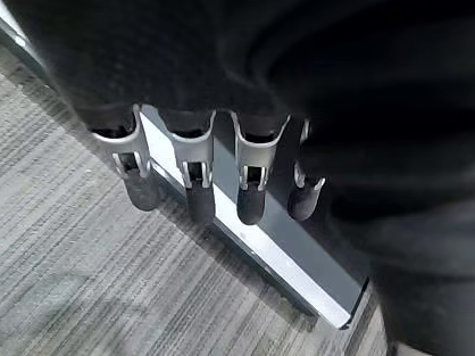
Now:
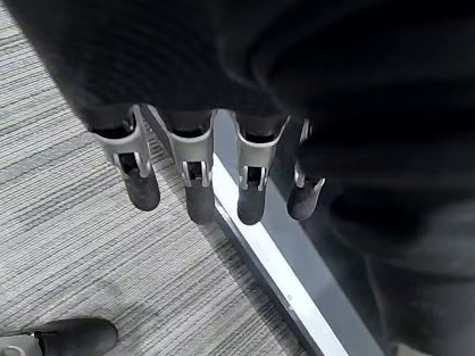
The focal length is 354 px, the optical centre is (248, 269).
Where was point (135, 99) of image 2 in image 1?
on the gripper
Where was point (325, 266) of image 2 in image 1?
[270, 198]
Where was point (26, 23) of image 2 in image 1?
on the gripper
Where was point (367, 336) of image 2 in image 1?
[324, 255]
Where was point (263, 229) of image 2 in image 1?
hidden
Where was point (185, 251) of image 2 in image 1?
[125, 216]
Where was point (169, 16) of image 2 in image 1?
on the gripper
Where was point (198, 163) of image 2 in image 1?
on the gripper
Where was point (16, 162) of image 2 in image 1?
out of view
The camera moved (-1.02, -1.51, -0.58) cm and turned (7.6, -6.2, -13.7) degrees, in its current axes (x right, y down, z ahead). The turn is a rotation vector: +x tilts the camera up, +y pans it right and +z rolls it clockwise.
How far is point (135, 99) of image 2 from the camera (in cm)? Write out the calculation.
Match in image 1: it moves with the camera, so can't triangulate
Estimated depth ≈ 8.3 cm
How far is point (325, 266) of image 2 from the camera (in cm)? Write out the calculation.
Match in image 1: (270, 198)
Lens distortion: small
Corrected for the turn = (270, 198) rotated by (-7.6, 6.2, 13.7) degrees = (319, 257)
Parallax in y = 257 − 266 = -9 px, too small to triangulate
Estimated depth ≈ 56.4 cm
